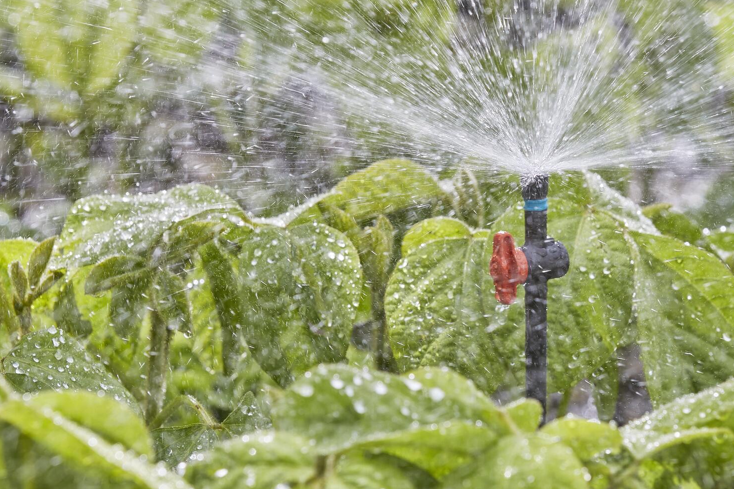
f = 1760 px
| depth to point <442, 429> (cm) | 53.8 |
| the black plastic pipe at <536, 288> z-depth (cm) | 77.3 |
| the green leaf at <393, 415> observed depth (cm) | 54.6 |
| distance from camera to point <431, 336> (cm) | 75.6 |
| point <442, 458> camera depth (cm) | 55.3 |
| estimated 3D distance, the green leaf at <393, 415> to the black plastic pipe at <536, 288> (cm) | 23.4 |
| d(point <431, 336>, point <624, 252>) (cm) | 9.1 |
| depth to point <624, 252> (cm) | 76.7 |
